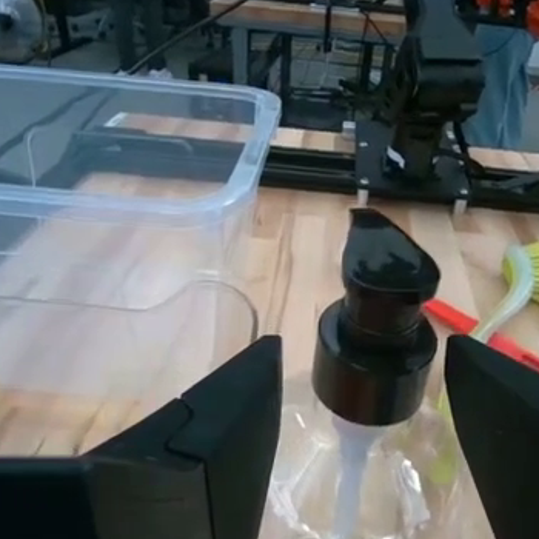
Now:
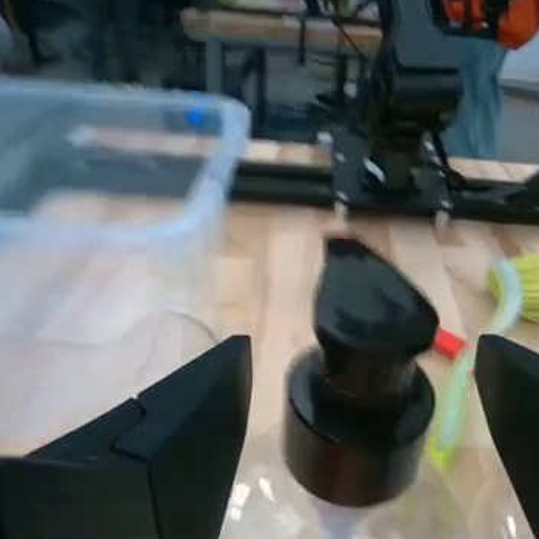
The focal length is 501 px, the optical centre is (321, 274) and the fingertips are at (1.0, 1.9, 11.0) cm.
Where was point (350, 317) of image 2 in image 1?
[371, 270]
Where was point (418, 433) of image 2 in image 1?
[422, 364]
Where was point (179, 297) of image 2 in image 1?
[216, 268]
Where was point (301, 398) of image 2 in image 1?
[328, 334]
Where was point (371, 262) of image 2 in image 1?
[389, 230]
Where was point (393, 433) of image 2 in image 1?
[402, 363]
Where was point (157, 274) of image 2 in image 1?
[197, 246]
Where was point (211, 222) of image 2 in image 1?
[246, 201]
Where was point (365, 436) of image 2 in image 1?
[380, 363]
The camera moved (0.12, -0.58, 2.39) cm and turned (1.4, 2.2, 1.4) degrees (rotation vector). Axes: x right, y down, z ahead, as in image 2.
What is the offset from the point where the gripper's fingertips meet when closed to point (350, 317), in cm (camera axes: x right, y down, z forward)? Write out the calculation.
In image 1: (371, 270)
Lens distortion: small
With the camera's turn undone = (371, 270) rotated by (-1.4, -2.2, -1.4) degrees = (352, 281)
Shift in y = 281 - 317 = -36 px
Pixels from centre = 281 - 274 = 7 px
Depth = (focal length * move down - pixels from centre * move ahead) / shift = (501 * (-0.58) - 7 * 2.39) / (-36) = (-290.58 - 16.73) / (-36) = -307.31 / (-36) = 8.5 cm
Right of the camera = (x - centre x) * depth / focal length = (350 - 321) * 8.5 / 501 = 0.5 cm
Down from the camera = (y - centre y) * depth / focal length = (317 - 274) * 8.5 / 501 = 0.7 cm
Offset = (right, down, depth) - fingertips = (0.5, 0.7, 8.5) - (1.0, 1.9, 11.0) = (-0.5, -1.2, -2.5) cm
Would closing now pinch that exact spot? no
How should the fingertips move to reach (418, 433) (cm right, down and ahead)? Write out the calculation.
In image 1: (422, 364)
Lens distortion: small
With the camera's turn undone = (422, 364) rotated by (-1.4, -2.2, -1.4) degrees = (405, 374)
Shift in y = 374 - 433 = -59 px
Pixels from centre = 374 - 274 = 100 px
Depth = (focal length * move down - pixels from centre * move ahead) / shift = (501 * (-0.58) - 100 * 2.39) / (-59) = (-290.58 - 239) / (-59) = -529.58 / (-59) = 9.0 cm
Right of the camera = (x - centre x) * depth / focal length = (418 - 321) * 9.0 / 501 = 1.7 cm
Down from the camera = (y - centre y) * depth / focal length = (433 - 274) * 9.0 / 501 = 2.9 cm
Offset = (right, down, depth) - fingertips = (1.7, 2.9, 9.0) - (1.0, 1.9, 11.0) = (0.7, 1.0, -2.0) cm
Would closing now pinch that exact spot? yes
